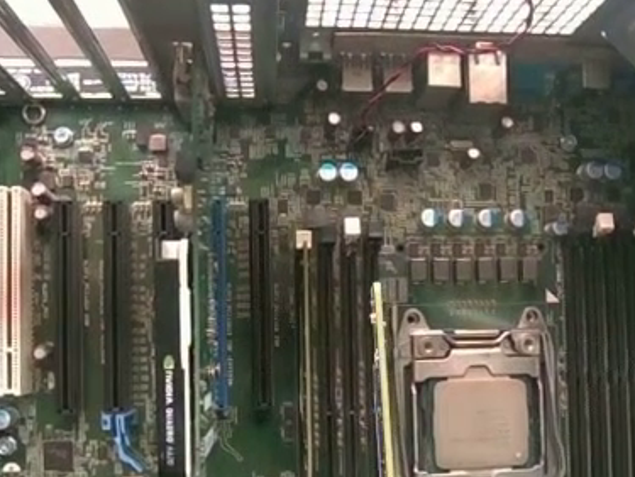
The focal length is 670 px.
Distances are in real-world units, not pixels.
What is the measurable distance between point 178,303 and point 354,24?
5.22 inches

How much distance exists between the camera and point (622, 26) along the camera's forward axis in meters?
0.263

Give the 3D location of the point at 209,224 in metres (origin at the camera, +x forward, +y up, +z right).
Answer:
(0.258, 0.005, -0.041)

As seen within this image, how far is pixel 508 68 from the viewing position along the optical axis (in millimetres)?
304

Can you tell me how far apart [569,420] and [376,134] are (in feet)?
0.521

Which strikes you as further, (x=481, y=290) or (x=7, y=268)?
(x=481, y=290)

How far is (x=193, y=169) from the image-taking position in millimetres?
231

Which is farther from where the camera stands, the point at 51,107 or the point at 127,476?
the point at 51,107

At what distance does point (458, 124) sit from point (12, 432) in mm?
238

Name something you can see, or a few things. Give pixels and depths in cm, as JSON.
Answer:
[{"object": "black oblong card", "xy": [173, 379], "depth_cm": 22.2}, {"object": "broad green motherboard", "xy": [491, 161], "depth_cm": 31.3}]

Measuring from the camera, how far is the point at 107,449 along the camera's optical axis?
0.284 metres

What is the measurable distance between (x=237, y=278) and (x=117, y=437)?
83 mm

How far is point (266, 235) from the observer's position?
29.1cm

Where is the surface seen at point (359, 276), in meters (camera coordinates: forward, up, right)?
(0.298, -0.017, 0.019)

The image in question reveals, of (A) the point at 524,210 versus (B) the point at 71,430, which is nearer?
(B) the point at 71,430

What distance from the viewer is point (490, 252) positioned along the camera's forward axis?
1.005 feet

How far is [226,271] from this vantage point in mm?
292

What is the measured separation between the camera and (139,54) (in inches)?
10.06
